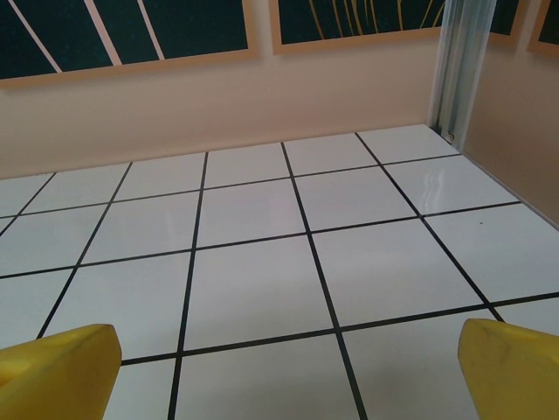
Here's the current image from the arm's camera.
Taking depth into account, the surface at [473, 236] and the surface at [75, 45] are 47.7 centimeters apart.
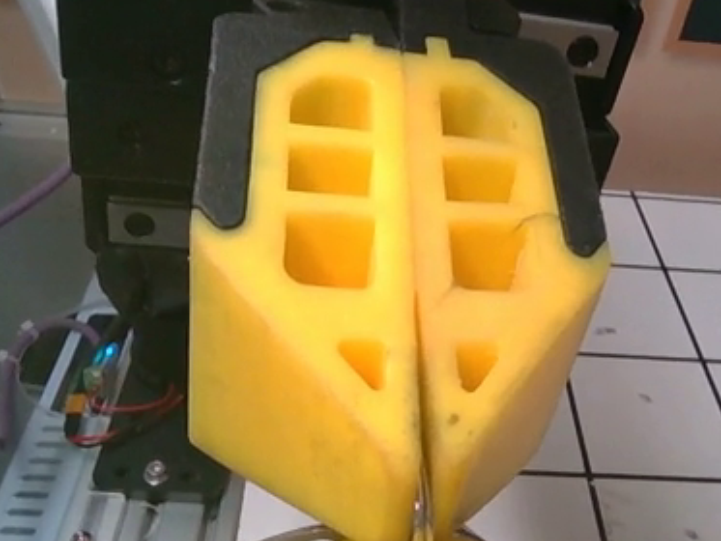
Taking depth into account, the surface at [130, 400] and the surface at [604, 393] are 29.4 centimeters apart.
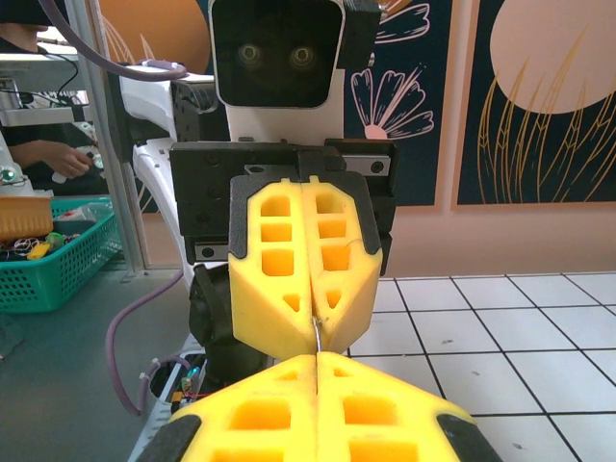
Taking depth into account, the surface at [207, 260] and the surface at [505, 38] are 65.7 centimeters apart.
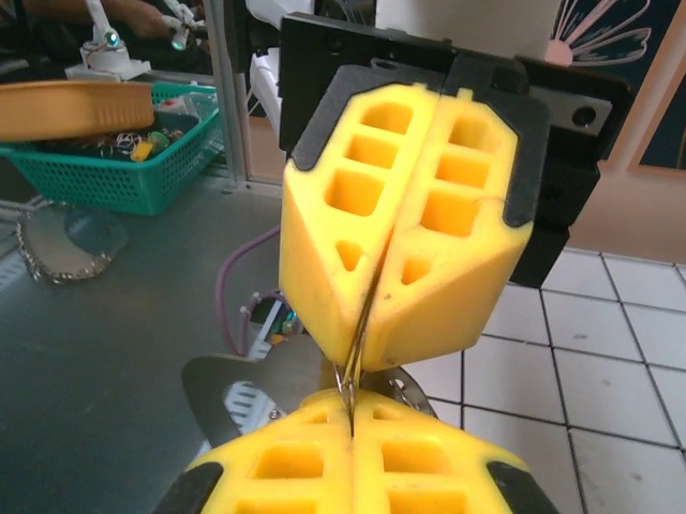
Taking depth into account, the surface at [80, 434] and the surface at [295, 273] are 39.9 centimeters apart.
